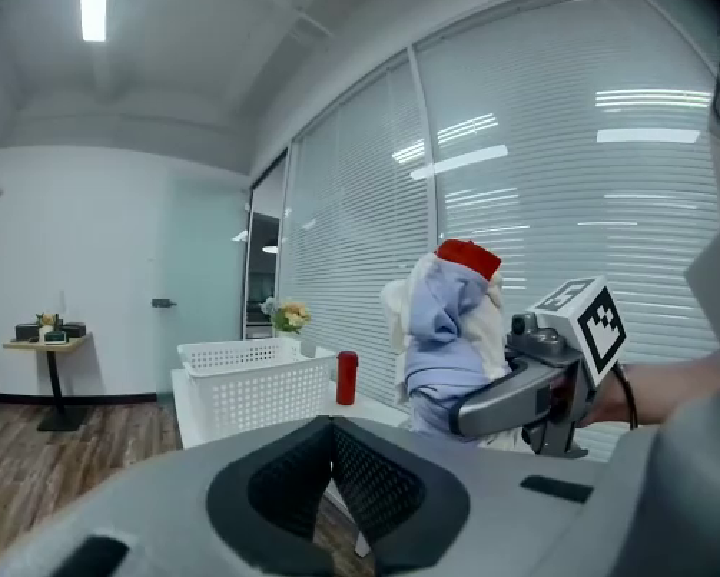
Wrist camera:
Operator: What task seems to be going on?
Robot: Someone is using a hand-held gripper to move a bundle of clothes, perhaps to or from the white basket.
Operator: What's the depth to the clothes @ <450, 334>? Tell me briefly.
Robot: Approximately 160 mm.
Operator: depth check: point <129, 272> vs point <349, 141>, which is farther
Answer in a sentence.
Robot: That would be point <129, 272>.
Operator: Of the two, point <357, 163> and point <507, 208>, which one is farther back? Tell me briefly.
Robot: Point <357, 163>.
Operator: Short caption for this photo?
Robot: Gripper's view of a room with glass walls
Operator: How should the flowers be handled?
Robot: Gently, without crushing the petals.
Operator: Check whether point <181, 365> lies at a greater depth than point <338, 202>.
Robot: Yes
